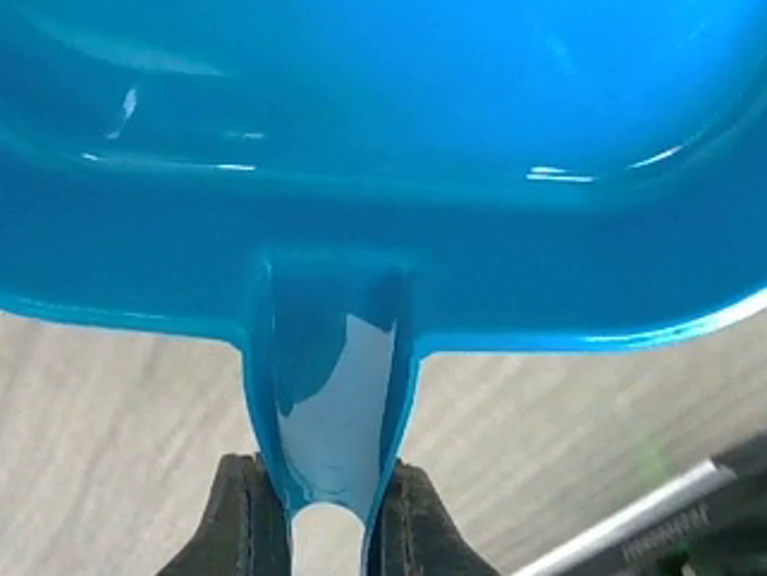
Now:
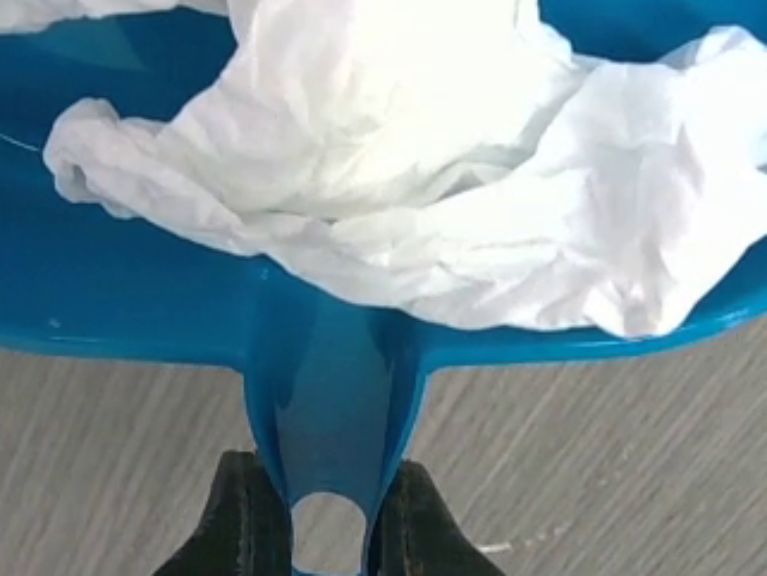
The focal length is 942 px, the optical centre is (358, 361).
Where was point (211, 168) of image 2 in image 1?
out of view
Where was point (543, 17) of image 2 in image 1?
out of view
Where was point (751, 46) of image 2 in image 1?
out of view
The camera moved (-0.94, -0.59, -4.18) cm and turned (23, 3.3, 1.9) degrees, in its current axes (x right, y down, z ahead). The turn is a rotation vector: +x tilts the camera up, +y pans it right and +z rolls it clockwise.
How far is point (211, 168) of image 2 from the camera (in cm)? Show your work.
In image 1: out of view, so can't triangulate
Estimated depth ≈ 8.5 cm
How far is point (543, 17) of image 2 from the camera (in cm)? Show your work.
In image 1: out of view, so can't triangulate
Estimated depth ≈ 10.8 cm
